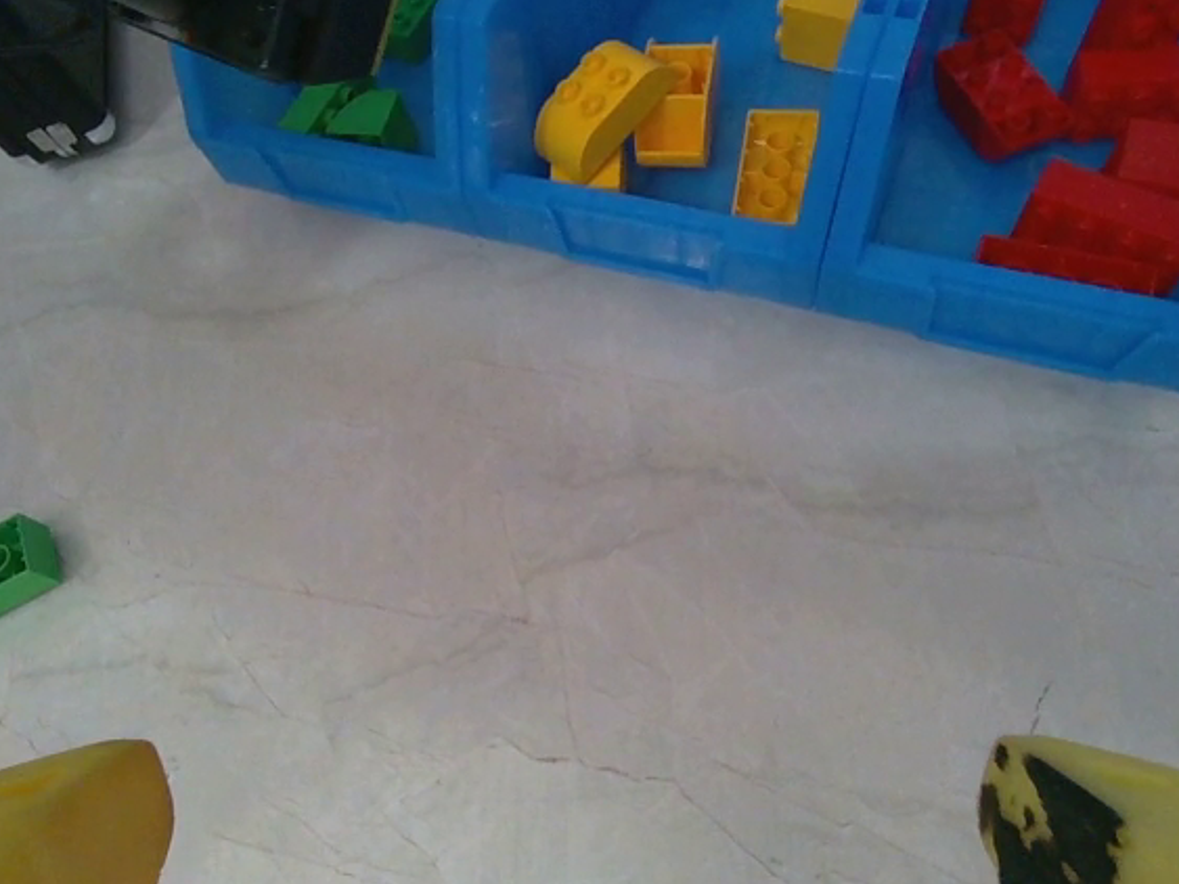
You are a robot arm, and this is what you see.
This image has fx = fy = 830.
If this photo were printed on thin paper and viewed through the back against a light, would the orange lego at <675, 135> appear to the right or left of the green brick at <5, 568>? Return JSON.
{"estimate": "left"}

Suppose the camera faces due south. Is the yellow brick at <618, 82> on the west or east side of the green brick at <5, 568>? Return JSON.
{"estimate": "west"}

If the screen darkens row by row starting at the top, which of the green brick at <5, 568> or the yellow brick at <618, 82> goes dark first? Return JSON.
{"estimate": "the yellow brick"}

